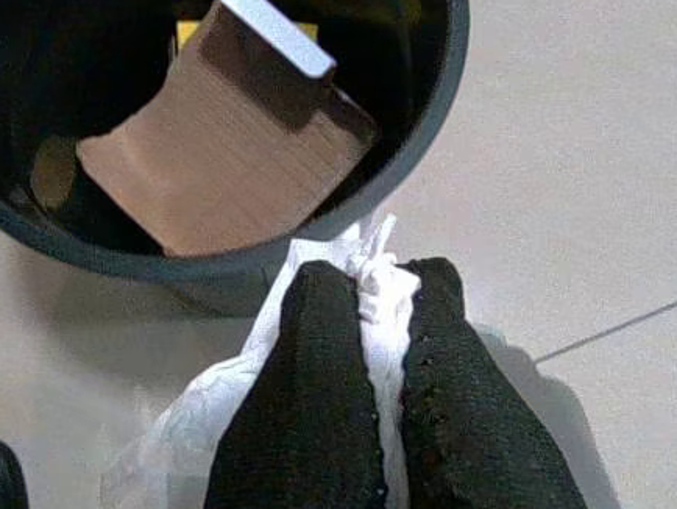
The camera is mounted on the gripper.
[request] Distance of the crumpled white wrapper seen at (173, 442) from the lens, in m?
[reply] 0.090 m
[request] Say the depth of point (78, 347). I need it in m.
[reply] 0.487 m
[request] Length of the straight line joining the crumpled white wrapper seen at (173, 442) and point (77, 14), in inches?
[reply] 13.9 in
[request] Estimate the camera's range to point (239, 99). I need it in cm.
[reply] 42.4 cm
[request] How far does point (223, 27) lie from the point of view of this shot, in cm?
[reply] 41.8 cm
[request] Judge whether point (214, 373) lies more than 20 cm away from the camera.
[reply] Nope
